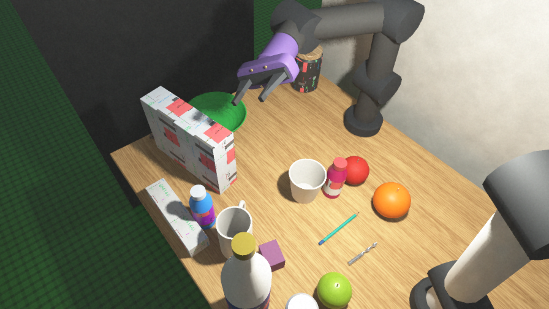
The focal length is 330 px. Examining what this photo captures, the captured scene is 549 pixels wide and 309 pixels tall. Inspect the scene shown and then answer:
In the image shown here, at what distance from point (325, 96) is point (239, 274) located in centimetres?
70.7

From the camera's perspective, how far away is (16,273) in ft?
4.283

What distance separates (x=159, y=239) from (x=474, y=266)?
4.120 feet

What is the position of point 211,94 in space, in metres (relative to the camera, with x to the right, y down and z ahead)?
(-0.182, -0.173, 0.960)

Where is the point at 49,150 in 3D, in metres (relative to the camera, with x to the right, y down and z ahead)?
(-1.149, -0.020, 1.691)

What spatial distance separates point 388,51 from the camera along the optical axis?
2.375 ft

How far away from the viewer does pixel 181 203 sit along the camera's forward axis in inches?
28.92

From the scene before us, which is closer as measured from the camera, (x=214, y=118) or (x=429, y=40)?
(x=429, y=40)

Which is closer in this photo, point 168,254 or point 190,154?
point 190,154

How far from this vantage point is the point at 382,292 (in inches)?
26.24

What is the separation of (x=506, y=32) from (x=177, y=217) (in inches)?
31.31

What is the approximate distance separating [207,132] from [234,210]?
170 mm

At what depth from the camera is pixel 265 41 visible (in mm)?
2375

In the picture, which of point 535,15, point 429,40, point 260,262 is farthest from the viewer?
point 429,40

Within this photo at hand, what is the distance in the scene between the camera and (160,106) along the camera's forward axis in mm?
729

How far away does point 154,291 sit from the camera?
128.4 cm

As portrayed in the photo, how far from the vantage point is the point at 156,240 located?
1413mm
